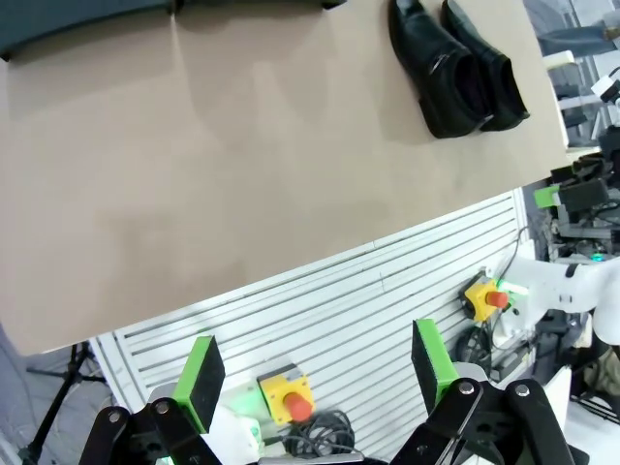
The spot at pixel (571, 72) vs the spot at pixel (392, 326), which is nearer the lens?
spot at pixel (392, 326)

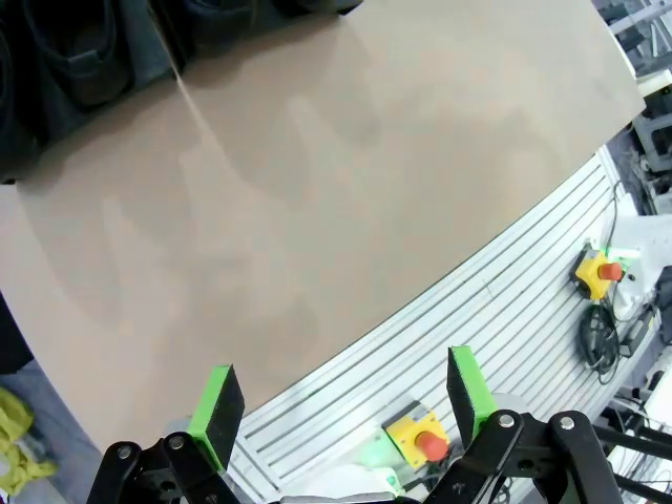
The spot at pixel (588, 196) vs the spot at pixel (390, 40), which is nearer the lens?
spot at pixel (390, 40)

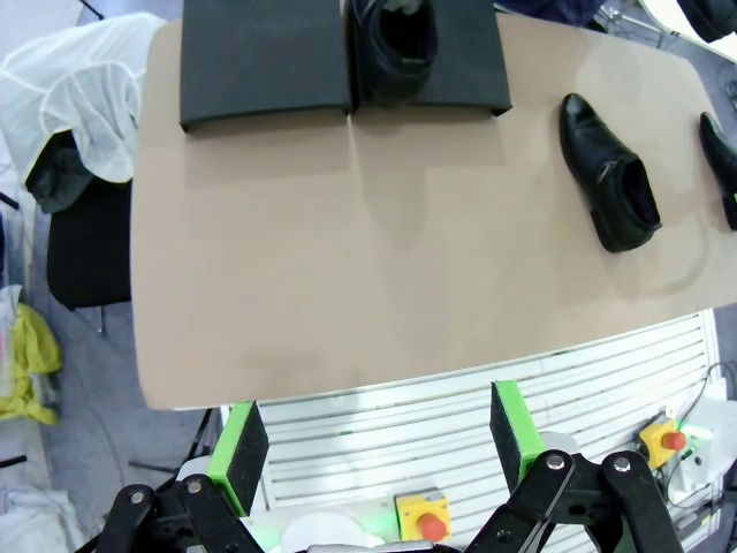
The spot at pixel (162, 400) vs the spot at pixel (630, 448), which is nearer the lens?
spot at pixel (162, 400)

